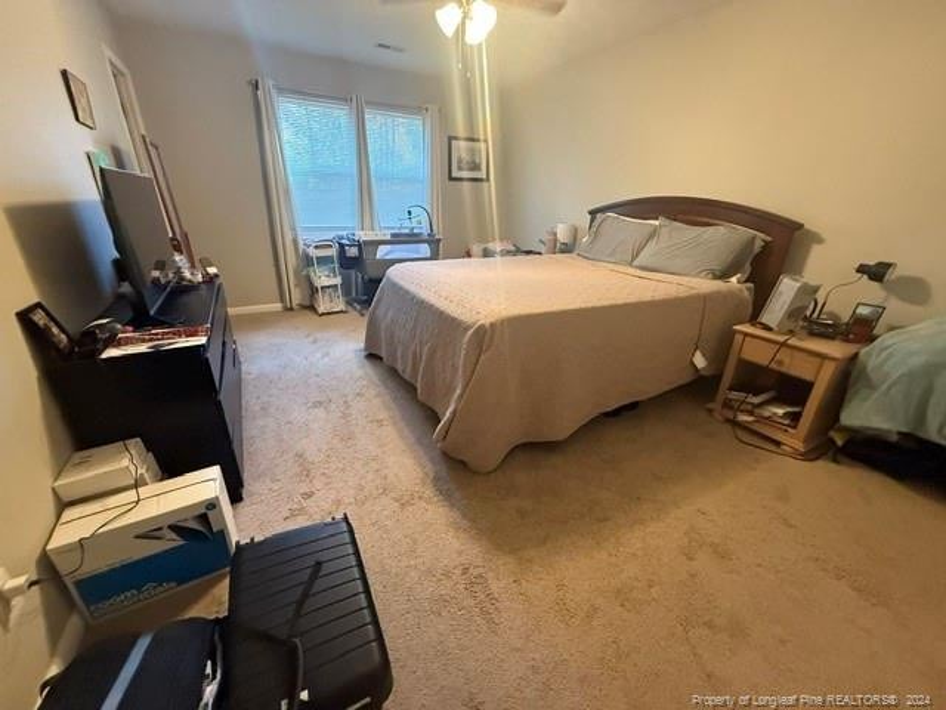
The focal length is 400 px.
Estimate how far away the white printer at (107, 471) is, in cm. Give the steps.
Edges: (52, 486), (155, 460)
Physical span: about 32.6 cm
Span in pixels = sqrt((155 - 52)^2 + (486 - 460)^2) = 106 px
Distance from the camera = focal length * physical span / span in pixels = 400 * 32.6 / 106 = 123.0 cm
